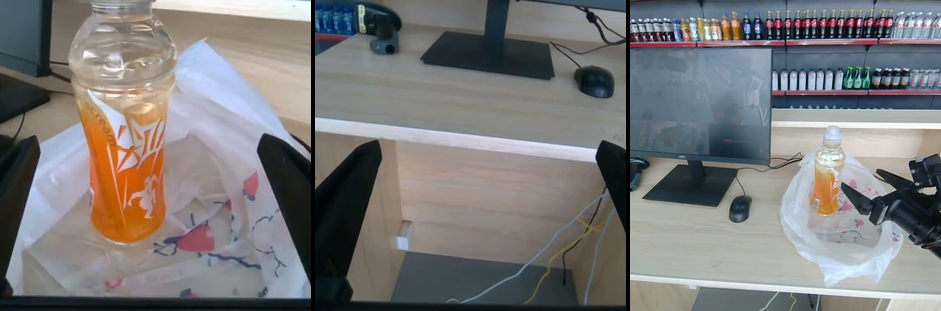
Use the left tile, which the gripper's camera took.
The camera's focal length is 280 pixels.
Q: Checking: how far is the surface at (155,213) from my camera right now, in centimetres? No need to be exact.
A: 23 cm.
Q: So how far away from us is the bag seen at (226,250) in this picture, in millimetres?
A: 254 mm.
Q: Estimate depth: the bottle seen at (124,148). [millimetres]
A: 181 mm.
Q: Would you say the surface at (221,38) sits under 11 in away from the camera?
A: No.
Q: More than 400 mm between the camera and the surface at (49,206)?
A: No.
